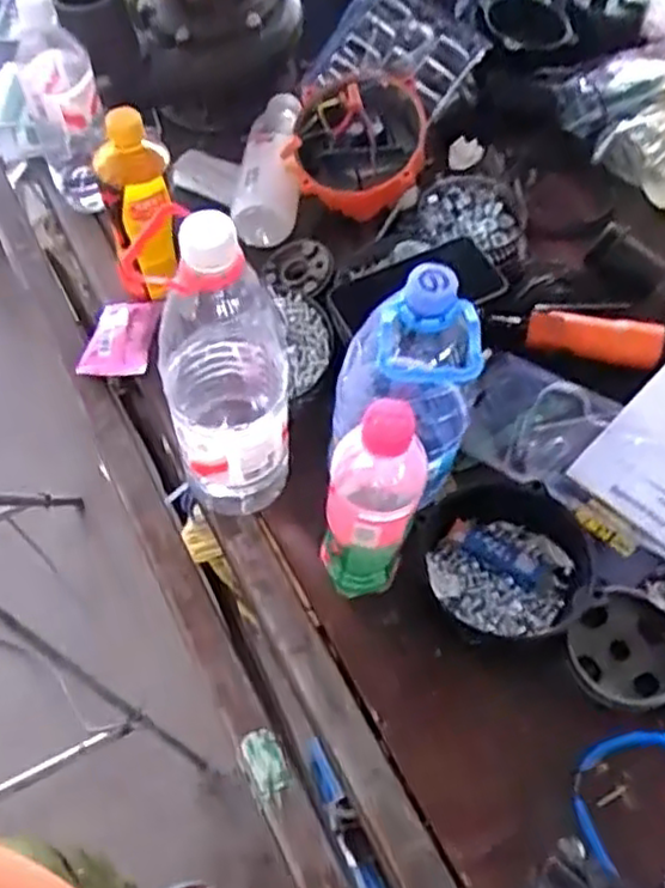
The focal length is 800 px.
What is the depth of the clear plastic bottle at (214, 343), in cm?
58.5
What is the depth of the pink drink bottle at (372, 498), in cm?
56.8
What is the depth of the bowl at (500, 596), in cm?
62.0
